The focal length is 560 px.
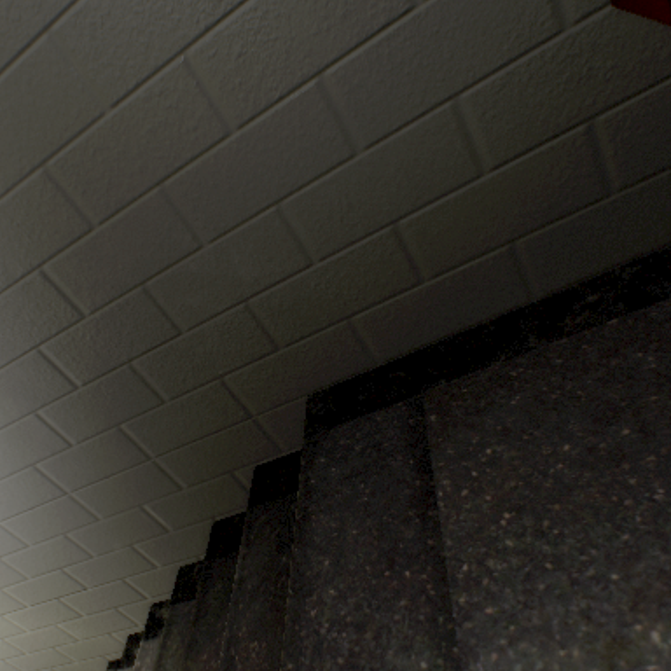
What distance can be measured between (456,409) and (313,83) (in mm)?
716

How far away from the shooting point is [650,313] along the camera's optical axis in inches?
46.8

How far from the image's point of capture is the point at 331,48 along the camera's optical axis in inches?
43.8

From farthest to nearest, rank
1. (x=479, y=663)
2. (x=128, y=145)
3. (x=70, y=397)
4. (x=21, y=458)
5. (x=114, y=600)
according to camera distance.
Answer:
(x=114, y=600)
(x=21, y=458)
(x=70, y=397)
(x=128, y=145)
(x=479, y=663)

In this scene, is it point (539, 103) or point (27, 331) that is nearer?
point (539, 103)

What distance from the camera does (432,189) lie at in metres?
1.25

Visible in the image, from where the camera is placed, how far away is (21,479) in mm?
1802

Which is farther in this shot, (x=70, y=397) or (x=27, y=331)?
(x=70, y=397)

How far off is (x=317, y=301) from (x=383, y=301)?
0.16 metres

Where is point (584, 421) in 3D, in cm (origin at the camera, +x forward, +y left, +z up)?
(105, -44, -16)

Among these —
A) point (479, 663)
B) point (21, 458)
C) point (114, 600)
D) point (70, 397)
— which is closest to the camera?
point (479, 663)

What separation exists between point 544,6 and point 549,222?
0.40 m

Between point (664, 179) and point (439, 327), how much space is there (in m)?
0.53

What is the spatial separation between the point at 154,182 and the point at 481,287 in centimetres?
78

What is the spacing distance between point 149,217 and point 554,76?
2.81 ft

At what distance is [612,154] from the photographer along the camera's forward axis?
1.22m

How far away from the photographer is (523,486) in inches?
39.5

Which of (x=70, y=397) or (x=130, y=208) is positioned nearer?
(x=130, y=208)

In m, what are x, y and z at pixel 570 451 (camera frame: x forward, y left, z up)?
(1.02, -0.41, -0.21)

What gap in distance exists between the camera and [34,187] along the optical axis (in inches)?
49.2

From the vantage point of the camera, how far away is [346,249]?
1328 millimetres

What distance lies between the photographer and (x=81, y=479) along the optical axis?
1.79 metres

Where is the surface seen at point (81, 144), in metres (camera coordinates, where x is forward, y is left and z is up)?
(1.20, 0.55, 0.40)
